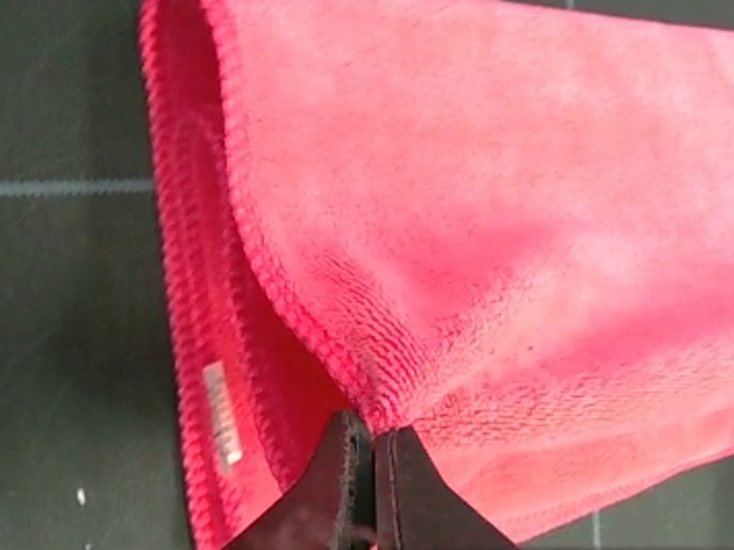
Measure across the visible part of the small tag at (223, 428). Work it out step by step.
Actual span ~ 2.7 cm
Edges: (211, 364), (232, 469)
Span in the image = sqrt((232 - 211)**2 + (469 - 364)**2) = 107 px
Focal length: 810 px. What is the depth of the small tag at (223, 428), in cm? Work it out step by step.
Depth = focal length * actual span / span in the image = 810 * 2.7 / 107 = 20.4 cm
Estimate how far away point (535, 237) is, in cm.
20.7
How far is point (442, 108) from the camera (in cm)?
20.7
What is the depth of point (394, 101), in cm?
19.7
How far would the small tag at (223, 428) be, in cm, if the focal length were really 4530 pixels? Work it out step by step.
Depth = focal length * actual span / span in the image = 4530 * 2.7 / 107 = 114.3 cm
